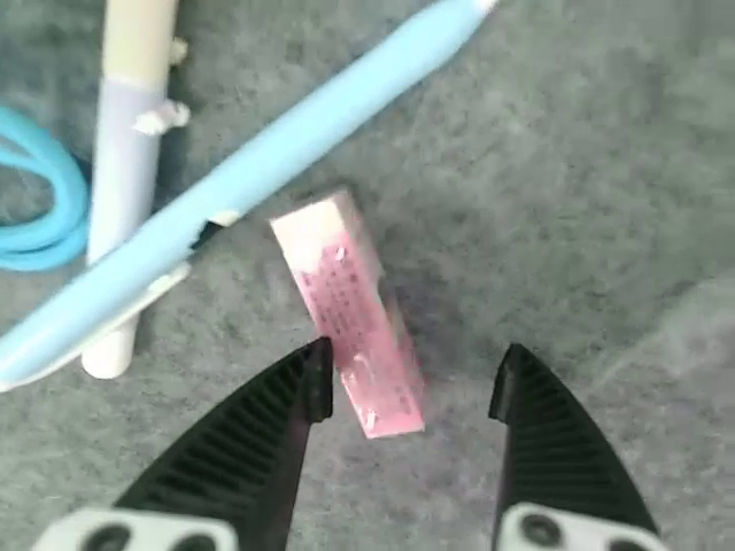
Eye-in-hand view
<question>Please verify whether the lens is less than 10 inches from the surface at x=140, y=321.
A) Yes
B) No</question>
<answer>A</answer>
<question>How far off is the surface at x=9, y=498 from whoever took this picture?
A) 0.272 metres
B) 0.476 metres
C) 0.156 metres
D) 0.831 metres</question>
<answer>C</answer>
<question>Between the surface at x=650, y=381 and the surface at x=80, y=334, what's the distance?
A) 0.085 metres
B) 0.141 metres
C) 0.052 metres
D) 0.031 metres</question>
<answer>B</answer>
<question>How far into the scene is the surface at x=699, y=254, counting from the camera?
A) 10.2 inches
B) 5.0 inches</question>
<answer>B</answer>
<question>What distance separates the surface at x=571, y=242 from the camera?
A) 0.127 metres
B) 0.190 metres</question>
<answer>A</answer>
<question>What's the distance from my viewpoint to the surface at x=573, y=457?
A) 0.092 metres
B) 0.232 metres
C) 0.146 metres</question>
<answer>A</answer>
